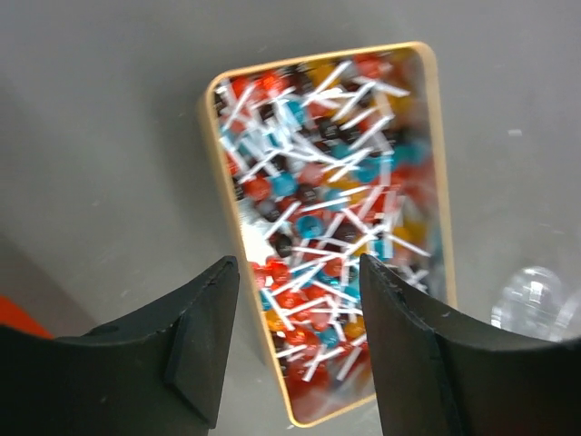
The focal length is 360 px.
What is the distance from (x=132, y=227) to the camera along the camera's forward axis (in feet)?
0.636

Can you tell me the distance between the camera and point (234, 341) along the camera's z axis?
0.228 metres

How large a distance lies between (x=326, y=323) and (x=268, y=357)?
0.046 meters

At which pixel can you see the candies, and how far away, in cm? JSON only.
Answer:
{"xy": [318, 209], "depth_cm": 20.8}

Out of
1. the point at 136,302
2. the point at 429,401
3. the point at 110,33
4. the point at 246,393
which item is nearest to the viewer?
the point at 429,401

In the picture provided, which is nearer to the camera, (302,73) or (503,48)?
(302,73)

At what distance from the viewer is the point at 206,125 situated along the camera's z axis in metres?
0.188

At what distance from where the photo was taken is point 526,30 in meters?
0.252

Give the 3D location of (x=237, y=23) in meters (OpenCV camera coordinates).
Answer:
(-0.031, -0.105, 0.189)

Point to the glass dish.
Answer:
[536,301]

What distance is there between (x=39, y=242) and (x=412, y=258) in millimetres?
217

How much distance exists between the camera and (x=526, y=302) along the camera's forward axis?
1.022 ft

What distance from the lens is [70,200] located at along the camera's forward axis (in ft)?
0.593

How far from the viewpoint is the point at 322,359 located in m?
0.232

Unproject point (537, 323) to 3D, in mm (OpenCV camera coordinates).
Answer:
(223, 97, 322)

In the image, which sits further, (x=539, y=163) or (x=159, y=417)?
(x=539, y=163)

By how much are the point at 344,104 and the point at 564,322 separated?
31.2 centimetres

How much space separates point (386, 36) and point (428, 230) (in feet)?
0.406

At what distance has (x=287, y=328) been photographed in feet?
0.731

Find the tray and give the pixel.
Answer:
(438, 163)
